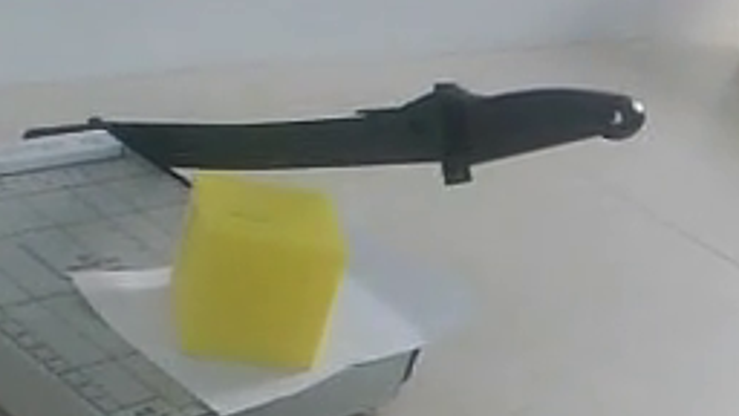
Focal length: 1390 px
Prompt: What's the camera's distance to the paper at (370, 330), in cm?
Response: 67.5 centimeters.

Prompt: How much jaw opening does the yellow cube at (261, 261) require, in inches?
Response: 2.8 inches.

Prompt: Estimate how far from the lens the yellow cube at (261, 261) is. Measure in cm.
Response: 59.3 centimeters.

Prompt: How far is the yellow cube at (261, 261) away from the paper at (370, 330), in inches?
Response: 3.8 inches.

